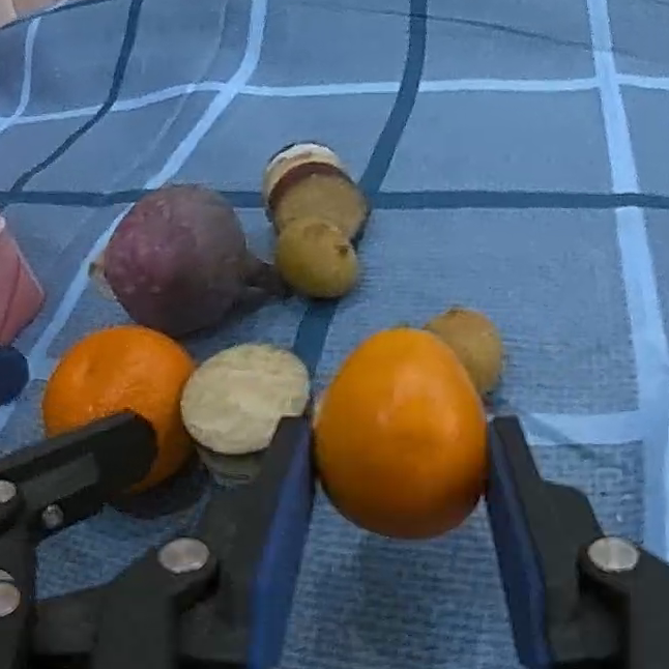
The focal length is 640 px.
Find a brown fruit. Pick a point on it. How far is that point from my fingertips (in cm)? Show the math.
Where the fingertips would meet: at (397, 452), depth ≈ 12.9 cm
Brown fruit: at (472, 327), depth ≈ 17.0 cm
Ahead = object depth - fingertip depth = 17.0 - 12.9 = 4.1 cm
Right of the fingertips ≈ 2.0 cm
Down from the fingertips ≈ -2.3 cm
Total distance = √(ahead² + right² + down²) = √(4.1² + 2.0² + (-2.3)²) = 5.1 cm
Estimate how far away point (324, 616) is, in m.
0.13
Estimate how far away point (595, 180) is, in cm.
24.5
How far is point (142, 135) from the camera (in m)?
0.33
